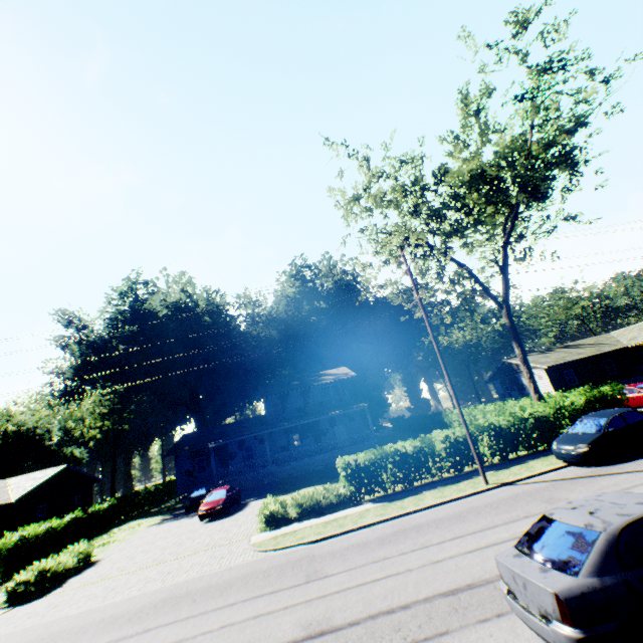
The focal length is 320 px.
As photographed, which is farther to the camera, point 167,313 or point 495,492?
point 167,313

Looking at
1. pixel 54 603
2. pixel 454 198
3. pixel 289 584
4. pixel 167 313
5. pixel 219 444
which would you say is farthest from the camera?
pixel 167 313

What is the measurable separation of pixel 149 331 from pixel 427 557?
48937 mm

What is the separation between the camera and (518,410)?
1933cm

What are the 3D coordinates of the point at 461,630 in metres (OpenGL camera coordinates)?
(2.53, -5.59, -5.81)

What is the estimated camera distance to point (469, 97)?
1725cm

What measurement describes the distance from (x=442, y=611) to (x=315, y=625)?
276 cm

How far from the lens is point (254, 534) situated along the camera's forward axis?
1519 centimetres

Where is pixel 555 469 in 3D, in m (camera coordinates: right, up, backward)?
(9.94, -6.31, -13.69)

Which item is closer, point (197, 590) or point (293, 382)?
point (197, 590)

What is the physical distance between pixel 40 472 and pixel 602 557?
43.2m

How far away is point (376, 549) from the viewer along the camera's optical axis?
10.3m

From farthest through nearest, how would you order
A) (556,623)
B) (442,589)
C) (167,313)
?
(167,313) > (442,589) > (556,623)

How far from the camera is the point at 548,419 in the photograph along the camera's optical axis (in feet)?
57.7

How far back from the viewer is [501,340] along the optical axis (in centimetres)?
6794

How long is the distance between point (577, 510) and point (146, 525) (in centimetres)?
3138

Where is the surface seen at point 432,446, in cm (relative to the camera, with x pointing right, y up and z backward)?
(591, -666, -1711)

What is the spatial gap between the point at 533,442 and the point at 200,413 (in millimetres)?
51593

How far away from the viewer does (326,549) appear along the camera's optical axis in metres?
11.4

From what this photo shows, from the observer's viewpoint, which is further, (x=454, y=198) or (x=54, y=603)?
(x=454, y=198)

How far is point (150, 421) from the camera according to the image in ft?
251

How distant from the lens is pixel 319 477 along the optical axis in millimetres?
28625

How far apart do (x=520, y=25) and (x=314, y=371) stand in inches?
2228
